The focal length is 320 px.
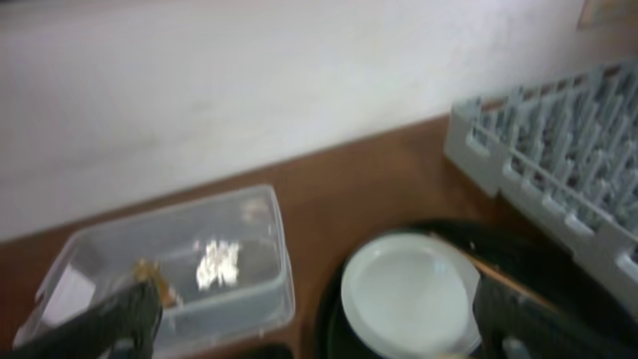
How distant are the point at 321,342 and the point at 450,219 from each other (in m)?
0.270

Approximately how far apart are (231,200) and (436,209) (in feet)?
1.130

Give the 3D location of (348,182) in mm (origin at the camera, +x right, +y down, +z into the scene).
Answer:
(58, 5, 645)

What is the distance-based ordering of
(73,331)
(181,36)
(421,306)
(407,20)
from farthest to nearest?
(407,20), (181,36), (421,306), (73,331)

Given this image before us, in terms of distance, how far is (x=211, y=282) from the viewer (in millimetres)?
489

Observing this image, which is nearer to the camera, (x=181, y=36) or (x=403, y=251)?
(x=403, y=251)

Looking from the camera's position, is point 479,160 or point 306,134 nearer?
point 479,160

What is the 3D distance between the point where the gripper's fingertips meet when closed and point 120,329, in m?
0.050

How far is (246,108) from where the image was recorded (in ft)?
2.098

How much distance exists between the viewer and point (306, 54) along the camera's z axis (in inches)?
24.14

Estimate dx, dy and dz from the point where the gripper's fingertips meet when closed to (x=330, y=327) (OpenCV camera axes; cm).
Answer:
(1.6, 15.9, 32.7)

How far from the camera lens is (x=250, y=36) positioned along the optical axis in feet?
1.858

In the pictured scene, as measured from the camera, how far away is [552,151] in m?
0.603

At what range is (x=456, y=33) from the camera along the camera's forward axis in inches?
26.75

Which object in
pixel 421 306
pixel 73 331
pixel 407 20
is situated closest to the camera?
pixel 73 331

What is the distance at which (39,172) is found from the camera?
0.589m

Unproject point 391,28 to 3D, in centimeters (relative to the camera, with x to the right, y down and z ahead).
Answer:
(14.1, -29.9, 63.3)

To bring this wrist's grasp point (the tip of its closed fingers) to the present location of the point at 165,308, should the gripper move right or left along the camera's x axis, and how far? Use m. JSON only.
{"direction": "left", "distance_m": 0.217}

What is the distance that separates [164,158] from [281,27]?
34.0 centimetres

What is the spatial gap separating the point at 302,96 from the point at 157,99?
27.1 centimetres

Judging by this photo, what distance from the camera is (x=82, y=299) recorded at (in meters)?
0.461

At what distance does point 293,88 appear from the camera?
25.37 inches

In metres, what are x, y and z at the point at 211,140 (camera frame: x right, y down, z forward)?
(-0.217, -0.082, 0.655)

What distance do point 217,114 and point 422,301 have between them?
48.6 cm

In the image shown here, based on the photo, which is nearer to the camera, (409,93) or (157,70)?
(157,70)

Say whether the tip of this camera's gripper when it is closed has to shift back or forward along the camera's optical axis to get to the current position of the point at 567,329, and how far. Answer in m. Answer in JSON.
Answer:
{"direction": "back", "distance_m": 0.032}

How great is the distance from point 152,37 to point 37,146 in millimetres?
286
